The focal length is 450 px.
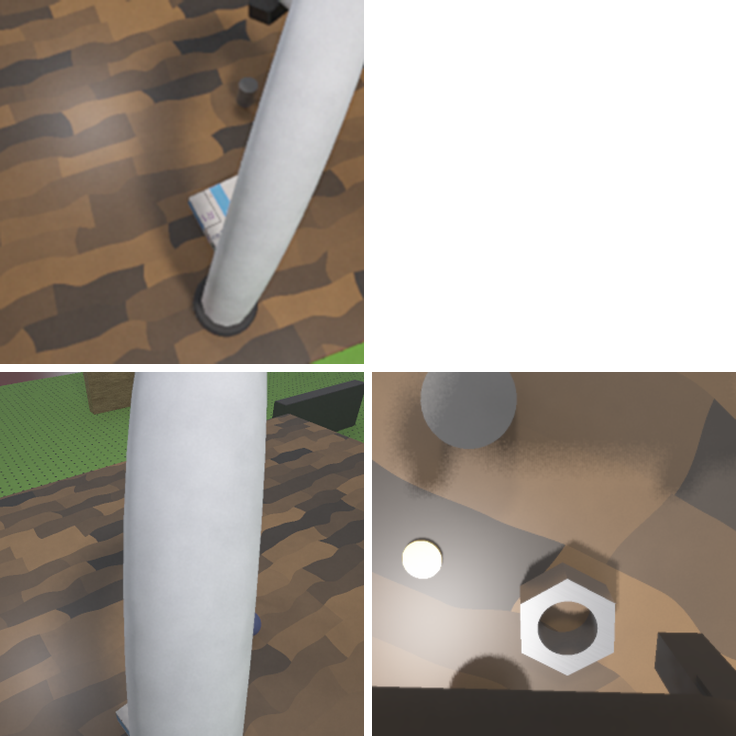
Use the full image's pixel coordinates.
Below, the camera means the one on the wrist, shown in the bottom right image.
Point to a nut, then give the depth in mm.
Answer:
[573, 642], 207 mm

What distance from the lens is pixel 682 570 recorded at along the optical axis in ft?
0.693

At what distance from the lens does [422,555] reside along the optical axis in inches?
7.77

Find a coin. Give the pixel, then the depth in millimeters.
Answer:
(422, 559), 198 millimeters

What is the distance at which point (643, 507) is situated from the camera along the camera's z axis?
0.659ft

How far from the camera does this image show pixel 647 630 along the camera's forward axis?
0.220 metres

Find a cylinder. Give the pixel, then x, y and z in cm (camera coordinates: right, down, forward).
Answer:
(467, 399), at (-2.8, -5.0, 13.9)

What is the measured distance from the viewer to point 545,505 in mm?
197

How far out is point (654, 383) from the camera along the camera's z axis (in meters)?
0.185

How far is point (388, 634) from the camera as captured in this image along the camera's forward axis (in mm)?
211
